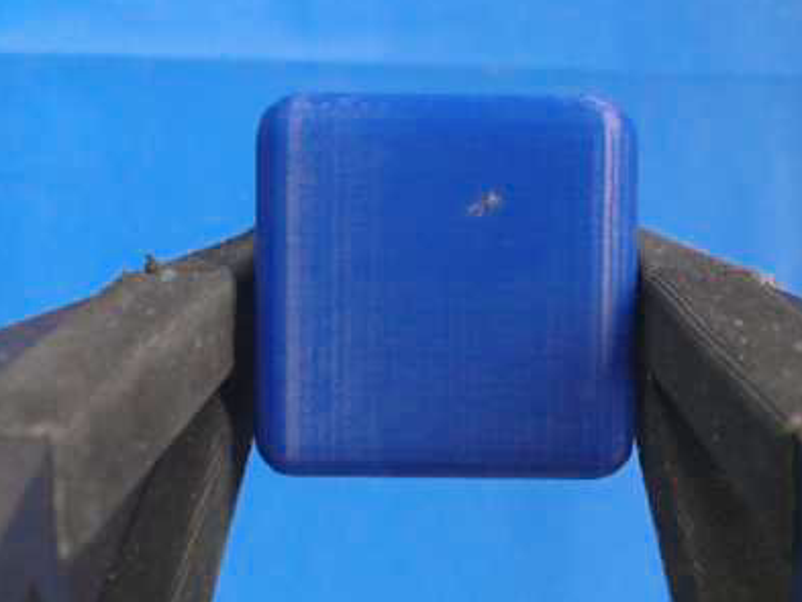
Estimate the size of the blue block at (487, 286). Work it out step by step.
True size ≈ 4.0 cm
Edges: (257, 283), (635, 288)
Size in the image = √((635 − 257)² + (288 − 283)²) = 378 px
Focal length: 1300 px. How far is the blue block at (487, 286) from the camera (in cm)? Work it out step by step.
Distance from the camera = focal length × true size / size in the image = 1300 × 4.0 / 378 = 13.8 cm
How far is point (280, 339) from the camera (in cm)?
13.6
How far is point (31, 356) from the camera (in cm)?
10.9
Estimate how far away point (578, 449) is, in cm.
13.8
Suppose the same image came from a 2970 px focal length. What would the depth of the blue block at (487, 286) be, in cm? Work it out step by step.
Distance from the camera = focal length × true size / size in the image = 2970 × 4.0 / 378 = 31.4 cm
